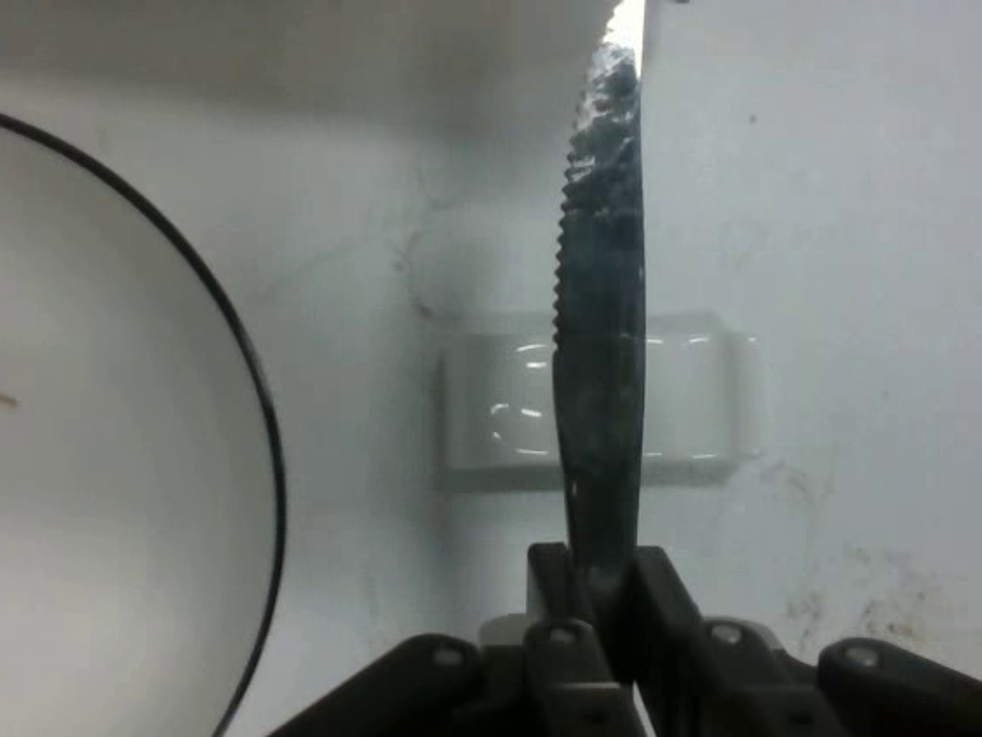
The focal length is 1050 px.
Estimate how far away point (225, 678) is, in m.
0.247
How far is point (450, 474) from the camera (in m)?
0.267
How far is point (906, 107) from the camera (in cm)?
28.6
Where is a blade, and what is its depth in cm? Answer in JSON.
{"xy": [601, 262], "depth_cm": 17.3}
